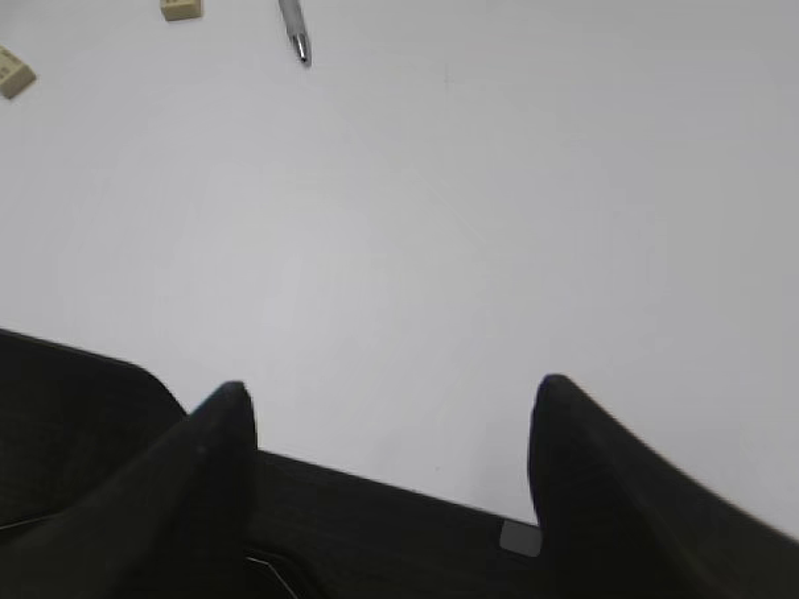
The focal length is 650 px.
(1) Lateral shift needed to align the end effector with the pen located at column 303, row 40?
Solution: 50 millimeters left
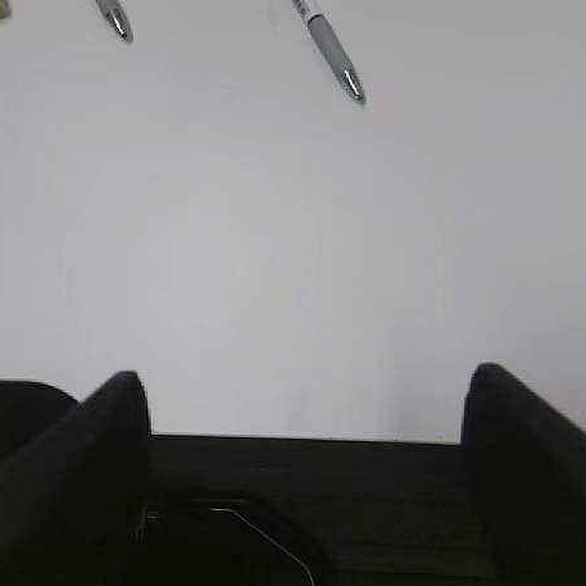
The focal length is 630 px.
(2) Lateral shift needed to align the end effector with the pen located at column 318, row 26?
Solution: 12 millimeters right
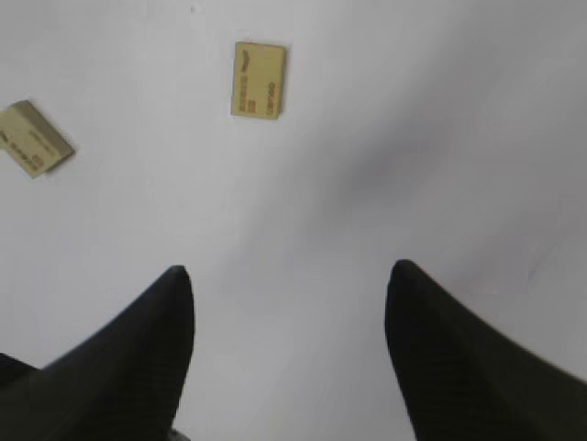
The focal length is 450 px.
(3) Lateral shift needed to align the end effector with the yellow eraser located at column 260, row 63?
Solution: 11 millimeters left
